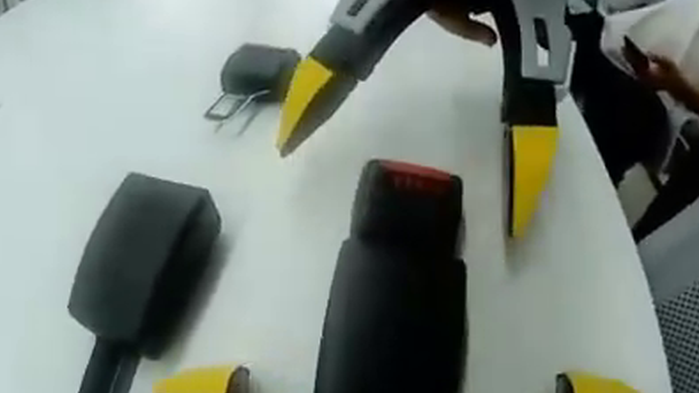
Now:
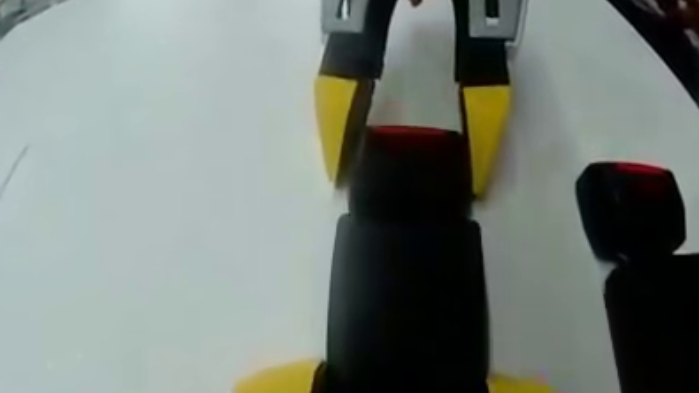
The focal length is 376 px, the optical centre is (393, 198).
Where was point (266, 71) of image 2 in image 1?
[173, 72]
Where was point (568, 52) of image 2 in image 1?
[449, 80]
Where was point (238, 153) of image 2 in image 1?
[123, 128]
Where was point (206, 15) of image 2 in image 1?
[160, 22]
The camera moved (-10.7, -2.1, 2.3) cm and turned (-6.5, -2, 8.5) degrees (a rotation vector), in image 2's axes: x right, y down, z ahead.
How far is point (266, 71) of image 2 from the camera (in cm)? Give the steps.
In image 1: (173, 72)
Lens distortion: too large to triangulate
Depth by eye ~ 23.8 cm
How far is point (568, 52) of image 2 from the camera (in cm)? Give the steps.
In image 1: (449, 80)
Lens distortion: too large to triangulate
Depth by eye ~ 27.4 cm
